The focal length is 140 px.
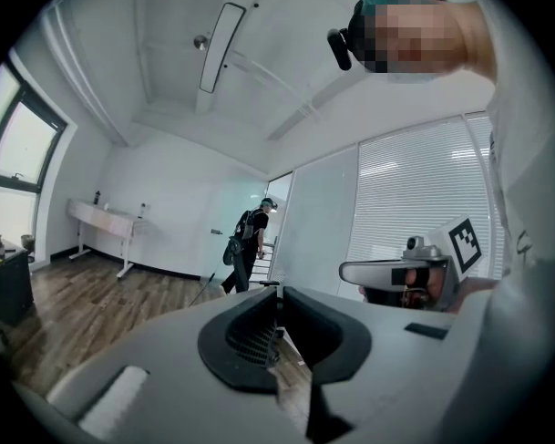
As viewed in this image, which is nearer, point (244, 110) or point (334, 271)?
point (334, 271)

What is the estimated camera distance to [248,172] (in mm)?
2759

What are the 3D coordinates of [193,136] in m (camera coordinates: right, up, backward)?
(-1.620, 1.660, -2.168)

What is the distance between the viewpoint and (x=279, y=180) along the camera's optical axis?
2.70m

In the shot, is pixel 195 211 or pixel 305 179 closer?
pixel 305 179

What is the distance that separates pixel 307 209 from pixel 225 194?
5.337ft

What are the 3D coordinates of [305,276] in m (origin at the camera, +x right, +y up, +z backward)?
(0.320, -0.621, -1.487)

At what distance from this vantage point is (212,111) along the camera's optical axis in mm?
2304

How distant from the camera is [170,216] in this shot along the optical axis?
6.719 ft

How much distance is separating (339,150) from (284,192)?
4.142 ft

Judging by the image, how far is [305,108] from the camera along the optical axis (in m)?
1.98

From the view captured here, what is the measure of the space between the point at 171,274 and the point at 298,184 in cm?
272.1

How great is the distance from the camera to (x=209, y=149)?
2.34 meters

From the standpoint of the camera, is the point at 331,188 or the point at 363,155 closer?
the point at 363,155

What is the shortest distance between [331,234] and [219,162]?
7.835 ft

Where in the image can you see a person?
(249, 239)

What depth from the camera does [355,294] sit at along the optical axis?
0.99 m

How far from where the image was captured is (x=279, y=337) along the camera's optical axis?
54.58 inches
